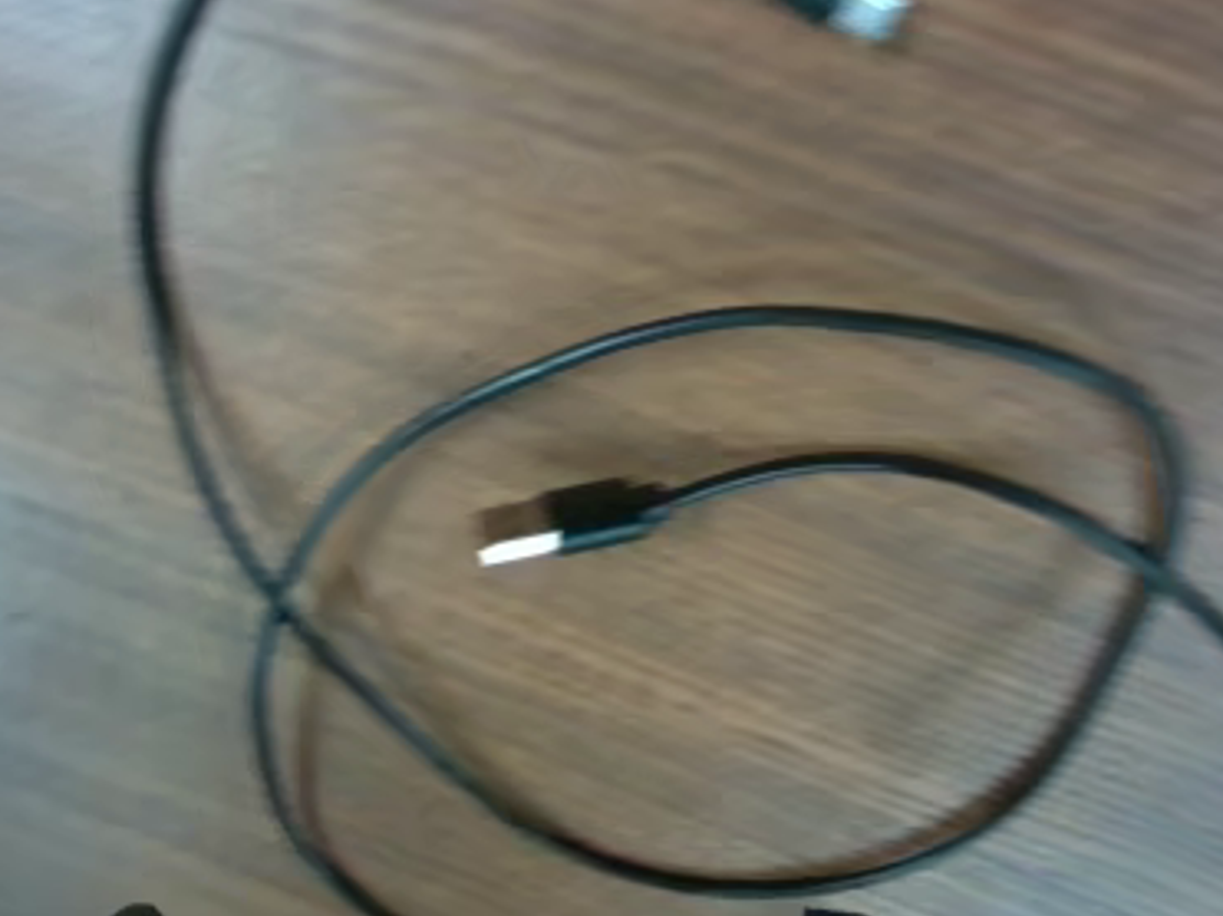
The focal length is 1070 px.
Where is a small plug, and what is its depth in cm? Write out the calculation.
Pixel: (588, 518)
Opposite edges: (482, 538), (660, 502)
Span in pixels = √((660 - 482)² + (538 - 502)²) = 182 px
Actual span ≈ 3.6 cm
Depth = focal length × actual span / span in pixels = 1070 × 3.6 / 182 = 21.2 cm
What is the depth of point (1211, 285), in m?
0.172
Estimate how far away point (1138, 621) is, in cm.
19.5
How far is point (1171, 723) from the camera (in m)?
0.202
